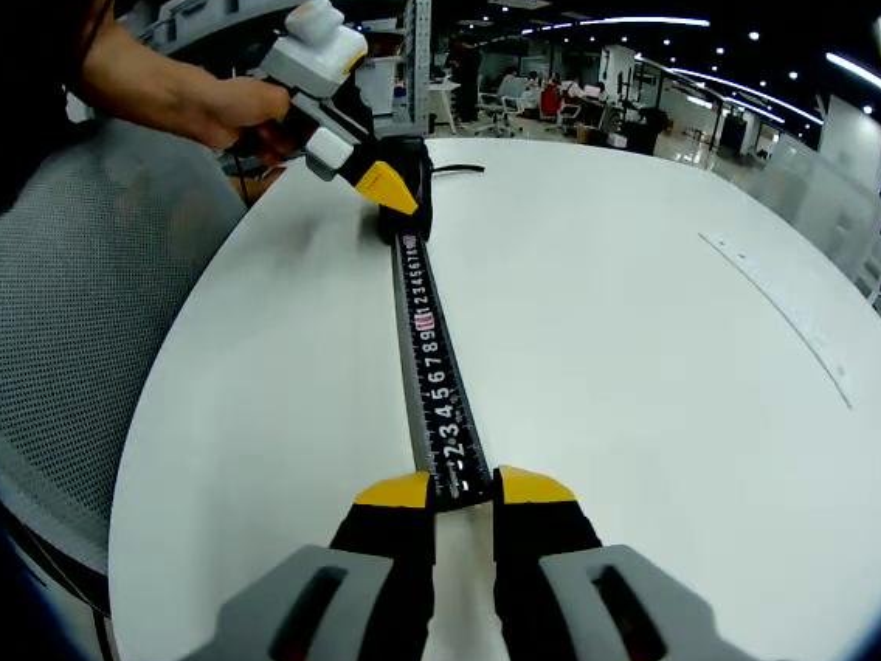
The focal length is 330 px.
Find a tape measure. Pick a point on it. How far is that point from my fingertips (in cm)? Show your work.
Where the fingertips would meet: at (478, 467), depth ~ 12.5 cm
Tape measure: at (442, 429), depth ~ 13.5 cm
Ahead = object depth - fingertip depth = 13.5 - 12.5 = 1.0 cm
Right of the fingertips ~ -1.5 cm
Down from the fingertips ~ -1.4 cm
Straight-line distance = sqrt(ahead**2 + right**2 + down**2) = sqrt(1.0**2 + (-1.5)**2 + (-1.4)**2) = 2.3 cm
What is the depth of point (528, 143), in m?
0.613
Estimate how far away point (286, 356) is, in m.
0.178
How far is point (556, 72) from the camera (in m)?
4.566
